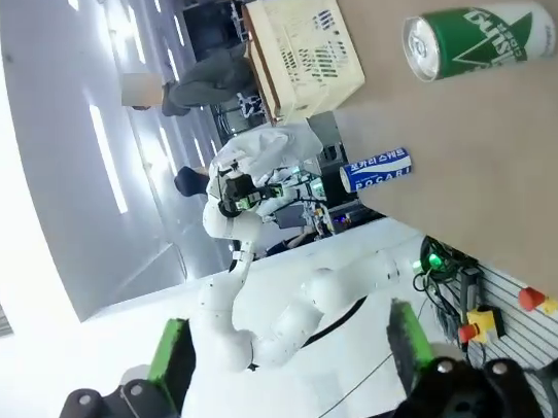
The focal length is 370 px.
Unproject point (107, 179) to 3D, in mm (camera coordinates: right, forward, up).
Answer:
(-1558, 3094, 271)

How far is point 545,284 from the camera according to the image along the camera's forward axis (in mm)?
342

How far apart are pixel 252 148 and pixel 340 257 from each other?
76.5cm

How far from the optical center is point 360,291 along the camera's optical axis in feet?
3.25

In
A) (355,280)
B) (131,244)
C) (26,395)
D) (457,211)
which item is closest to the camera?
(457,211)

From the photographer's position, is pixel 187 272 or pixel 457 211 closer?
pixel 457 211

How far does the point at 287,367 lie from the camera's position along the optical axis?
6.841 feet

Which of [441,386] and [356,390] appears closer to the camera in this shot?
[441,386]

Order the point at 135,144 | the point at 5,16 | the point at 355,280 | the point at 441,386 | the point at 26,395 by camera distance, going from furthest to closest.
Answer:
the point at 135,144
the point at 26,395
the point at 5,16
the point at 355,280
the point at 441,386

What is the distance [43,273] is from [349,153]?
6.455 feet

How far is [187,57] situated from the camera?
23.419ft

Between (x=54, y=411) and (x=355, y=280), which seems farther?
(x=54, y=411)

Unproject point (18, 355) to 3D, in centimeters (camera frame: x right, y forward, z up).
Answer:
(-186.4, 199.4, -101.7)

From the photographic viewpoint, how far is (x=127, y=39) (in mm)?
4531

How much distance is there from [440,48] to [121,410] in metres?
0.27

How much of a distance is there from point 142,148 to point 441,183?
4219mm

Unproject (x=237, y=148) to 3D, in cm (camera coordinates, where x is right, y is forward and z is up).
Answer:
(-23.0, 199.2, 33.0)

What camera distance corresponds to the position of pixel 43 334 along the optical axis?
6.521 feet

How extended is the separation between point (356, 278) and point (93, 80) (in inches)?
136.17

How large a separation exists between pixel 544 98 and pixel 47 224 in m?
2.45

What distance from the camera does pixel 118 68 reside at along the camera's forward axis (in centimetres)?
410.7

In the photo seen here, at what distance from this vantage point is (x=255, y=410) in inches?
82.33

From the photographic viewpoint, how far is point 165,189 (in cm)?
461.1
